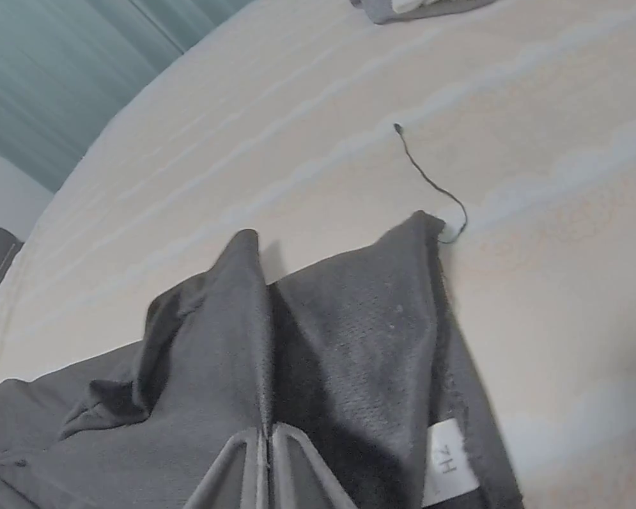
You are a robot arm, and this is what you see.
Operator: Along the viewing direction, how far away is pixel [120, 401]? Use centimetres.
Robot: 13.8
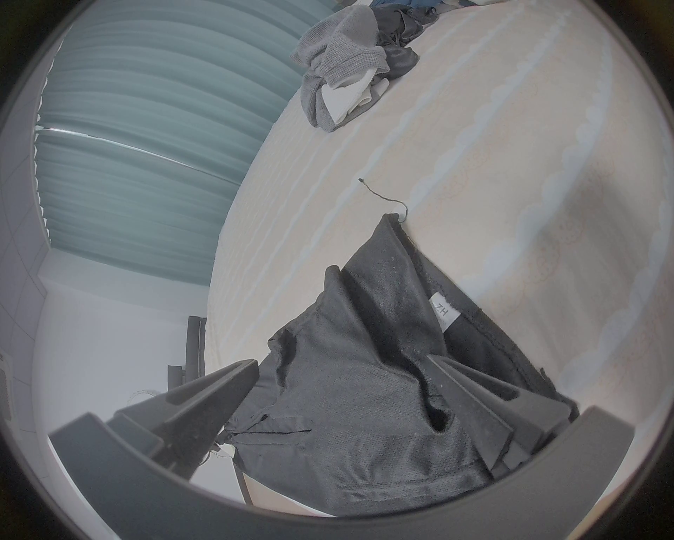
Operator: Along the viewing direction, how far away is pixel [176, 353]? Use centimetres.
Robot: 164.1
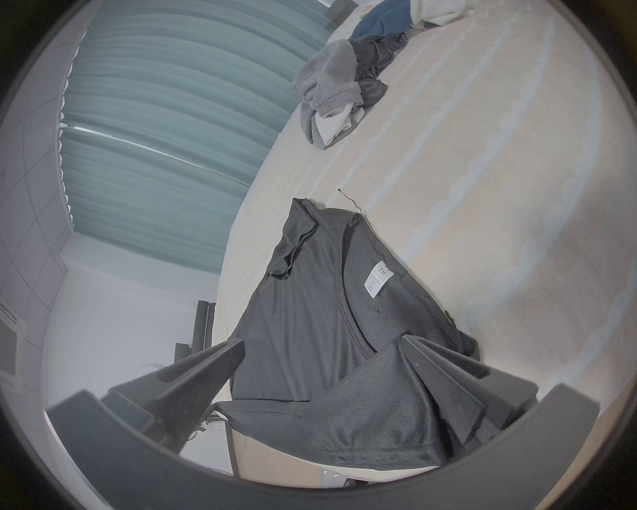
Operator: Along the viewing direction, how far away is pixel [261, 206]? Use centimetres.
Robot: 68.0
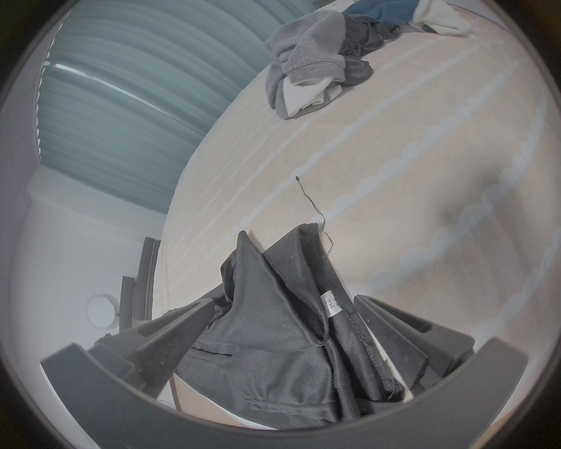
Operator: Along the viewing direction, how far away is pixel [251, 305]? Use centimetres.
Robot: 17.1
